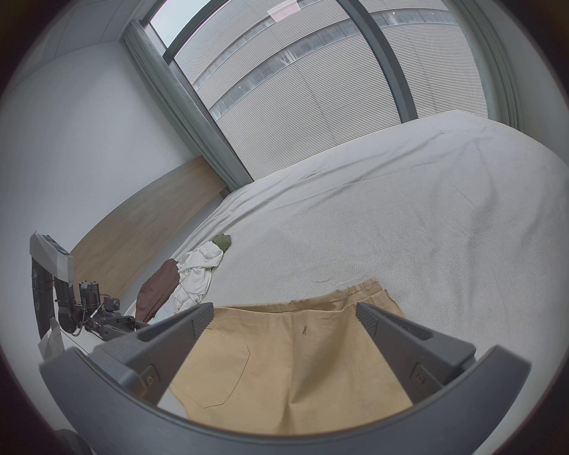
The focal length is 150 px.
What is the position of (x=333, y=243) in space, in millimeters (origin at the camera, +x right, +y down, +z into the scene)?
(95, 29, 288)

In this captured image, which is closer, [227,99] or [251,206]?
[251,206]

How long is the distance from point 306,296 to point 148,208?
1.13 meters

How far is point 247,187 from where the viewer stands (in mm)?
1225

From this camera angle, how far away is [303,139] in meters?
1.07

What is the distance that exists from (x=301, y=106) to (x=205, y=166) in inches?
37.89

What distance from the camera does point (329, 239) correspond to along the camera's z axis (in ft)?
0.99

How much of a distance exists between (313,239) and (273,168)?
1.12m

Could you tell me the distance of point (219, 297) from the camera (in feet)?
1.12

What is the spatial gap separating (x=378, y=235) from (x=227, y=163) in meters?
1.33

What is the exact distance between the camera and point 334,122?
93.5cm

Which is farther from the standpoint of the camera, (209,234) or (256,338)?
(209,234)

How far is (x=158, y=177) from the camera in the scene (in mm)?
951

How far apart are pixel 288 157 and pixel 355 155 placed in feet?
2.35

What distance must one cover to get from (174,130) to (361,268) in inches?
68.96

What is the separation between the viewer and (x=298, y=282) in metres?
0.26

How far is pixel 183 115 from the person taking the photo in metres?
0.98

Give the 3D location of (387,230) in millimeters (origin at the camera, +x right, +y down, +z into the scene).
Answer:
(181, 4, 238)

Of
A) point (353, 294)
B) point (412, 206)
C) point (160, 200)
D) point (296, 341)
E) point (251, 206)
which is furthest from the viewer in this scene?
point (160, 200)

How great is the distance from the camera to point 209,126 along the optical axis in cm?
106.3

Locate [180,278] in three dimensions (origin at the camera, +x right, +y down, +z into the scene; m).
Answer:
(-0.345, 0.166, 0.442)

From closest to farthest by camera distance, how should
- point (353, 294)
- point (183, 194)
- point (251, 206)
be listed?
point (353, 294), point (251, 206), point (183, 194)

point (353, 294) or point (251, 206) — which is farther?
point (251, 206)
